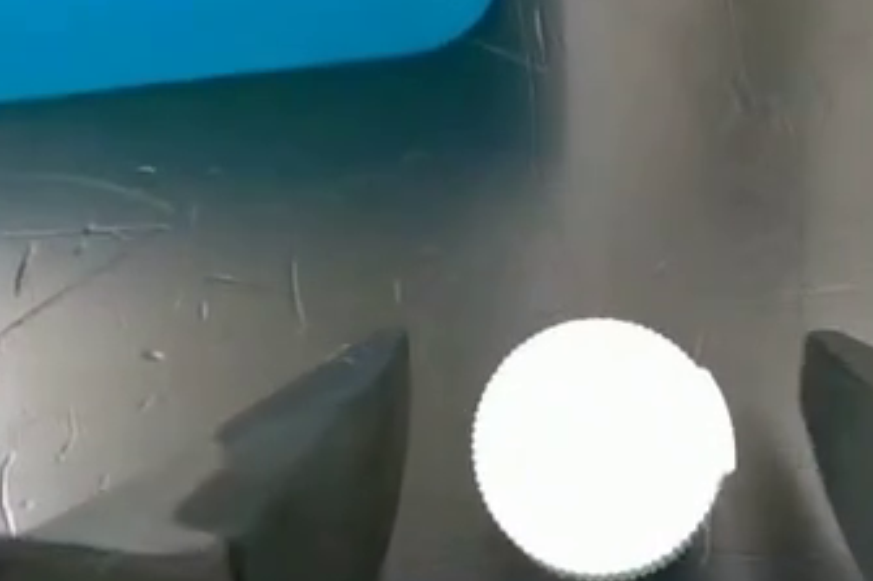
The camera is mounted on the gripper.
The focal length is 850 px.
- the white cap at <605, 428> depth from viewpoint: 0.085 meters.
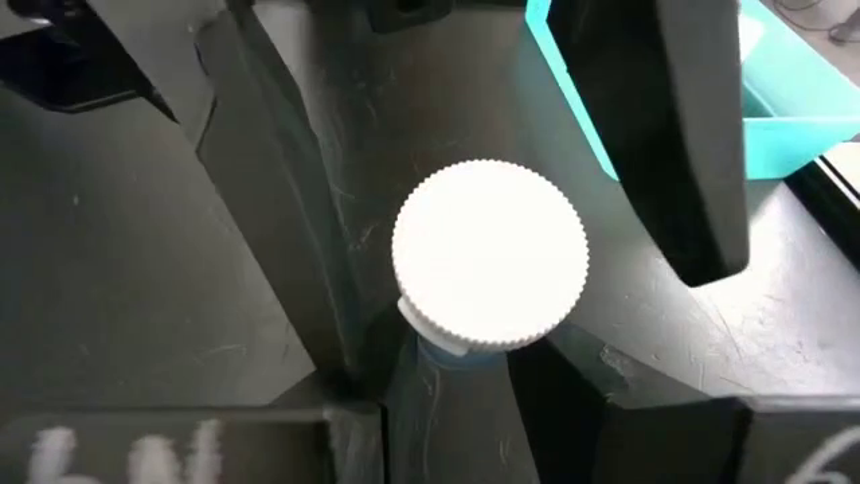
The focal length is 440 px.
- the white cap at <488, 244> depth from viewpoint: 0.057 meters.
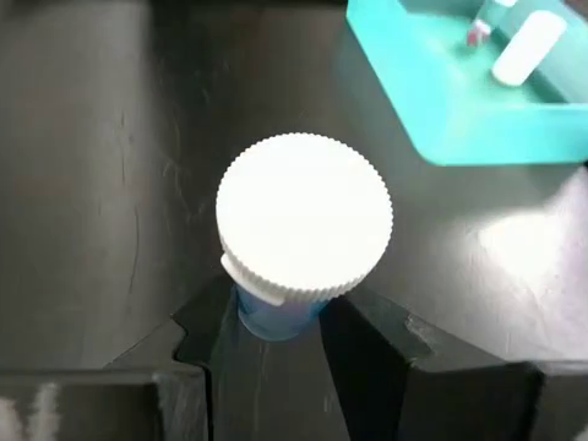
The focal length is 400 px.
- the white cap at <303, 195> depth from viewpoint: 0.056 meters.
